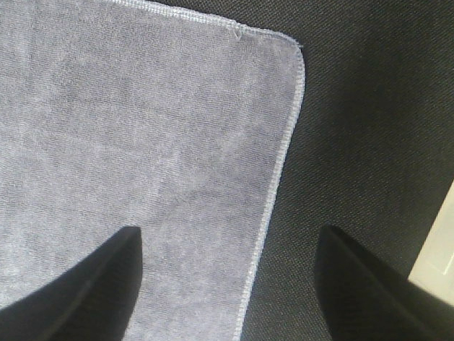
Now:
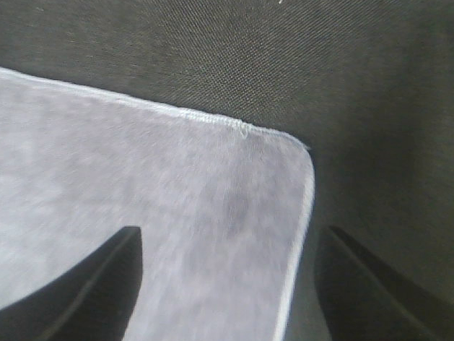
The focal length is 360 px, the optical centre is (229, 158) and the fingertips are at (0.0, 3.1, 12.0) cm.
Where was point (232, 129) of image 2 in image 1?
[226, 30]
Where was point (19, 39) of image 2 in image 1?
out of view
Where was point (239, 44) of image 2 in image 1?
out of view
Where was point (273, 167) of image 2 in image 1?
[265, 69]
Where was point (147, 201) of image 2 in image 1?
[143, 102]
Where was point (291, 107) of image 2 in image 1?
[285, 8]
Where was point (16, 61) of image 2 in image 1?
out of view
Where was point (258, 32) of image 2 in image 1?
out of view
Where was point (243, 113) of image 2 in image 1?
[237, 14]
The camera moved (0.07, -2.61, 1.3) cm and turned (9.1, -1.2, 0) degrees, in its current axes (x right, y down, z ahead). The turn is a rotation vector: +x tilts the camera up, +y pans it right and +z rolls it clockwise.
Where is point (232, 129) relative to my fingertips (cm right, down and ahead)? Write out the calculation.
Match in image 1: (226, 30)
Lens distortion: small
Without the rotation = (226, 30) rotated by (-9.1, 1.2, 0) degrees = (234, 91)
Parallax in y = 91 - 129 = -38 px
Pixels from centre = 91 - 158 = -67 px
Depth = (focal length · move down - pixels from centre · move ahead) / parallax = (360 · (-2.61) - (-67) · 1.3) / (-38) = (-939.6 - (-87.1)) / (-38) = -852.5 / (-38) = 22.4 cm
Right of the camera = (x - centre x) · depth / focal length = (232 - 229) · 22.4 / 360 = 0.2 cm
Down from the camera = (y - centre y) · depth / focal length = (129 - 158) · 22.4 / 360 = -1.8 cm
From the fingertips = (right, down, depth) - fingertips = (0.2, -1.8, 22.4) - (0.0, 3.1, 12.0) = (0.2, -4.9, 10.4) cm
Between the fingers? no
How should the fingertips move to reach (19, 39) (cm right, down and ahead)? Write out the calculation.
Match in image 1: out of view, so can't triangulate
Depth by eye ≈ 24.1 cm
Right of the camera ≈ -13.9 cm
Down from the camera ≈ -7.9 cm
From the fingertips = (right, down, depth) - fingertips = (-13.9, -7.9, 24.1) - (0.0, 3.1, 12.0) = (-13.9, -11.0, 12.1) cm
Between the fingers? no
